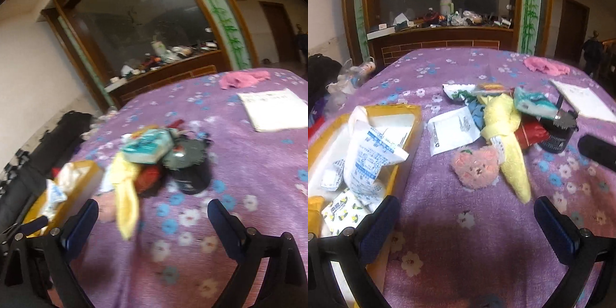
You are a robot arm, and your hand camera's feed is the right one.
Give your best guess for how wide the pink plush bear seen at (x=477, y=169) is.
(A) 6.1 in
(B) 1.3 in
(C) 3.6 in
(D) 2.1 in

D

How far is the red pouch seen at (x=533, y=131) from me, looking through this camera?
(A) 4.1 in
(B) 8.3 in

B

